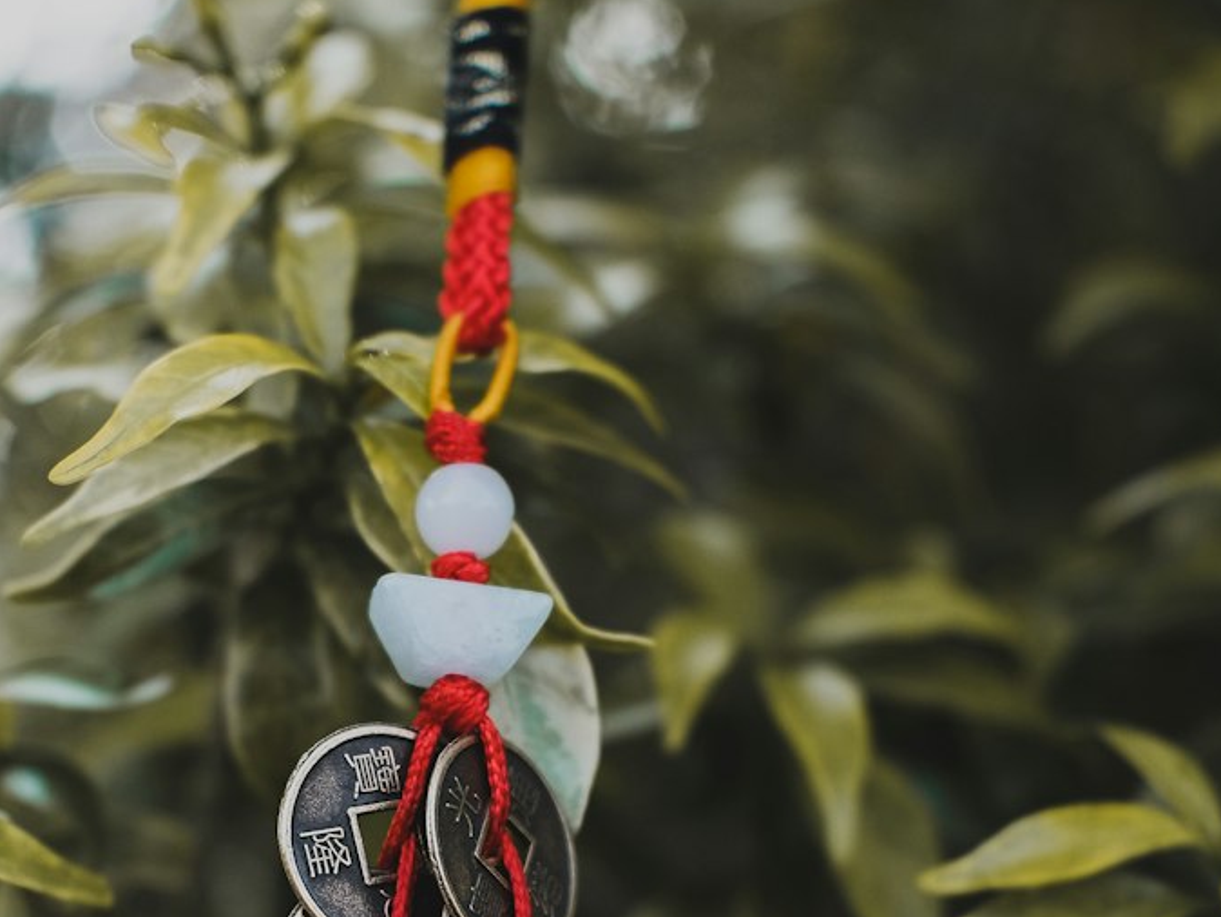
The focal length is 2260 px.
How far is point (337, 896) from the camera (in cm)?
25.6
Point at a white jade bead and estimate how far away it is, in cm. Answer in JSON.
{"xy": [453, 627], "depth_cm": 26.2}
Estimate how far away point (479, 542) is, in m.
0.272
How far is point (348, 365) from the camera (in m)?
0.301
